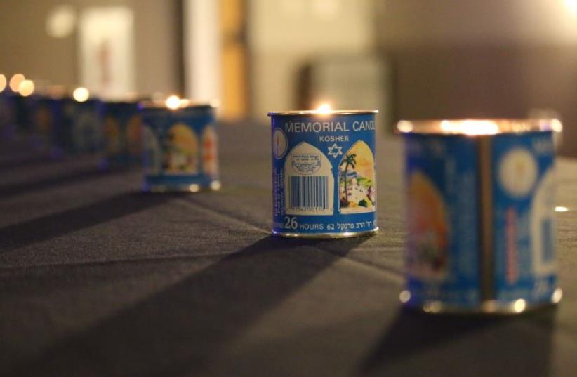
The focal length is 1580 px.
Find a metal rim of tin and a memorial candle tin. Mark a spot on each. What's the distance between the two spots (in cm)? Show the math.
Metal rim of tin: pixel (478, 126), depth ≈ 55.5 cm
Memorial candle tin: pixel (480, 216), depth ≈ 53.1 cm
Difference in the image plane ≈ 3.1 cm
Depth difference = 55.5 − 53.1 = 2.4 cm
Distance = √(difference in the image plane² + depth difference²) = √(3.1² + 2.4²) = 3.9 cm
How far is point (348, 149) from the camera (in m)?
0.694
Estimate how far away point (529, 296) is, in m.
0.531
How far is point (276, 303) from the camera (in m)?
0.552
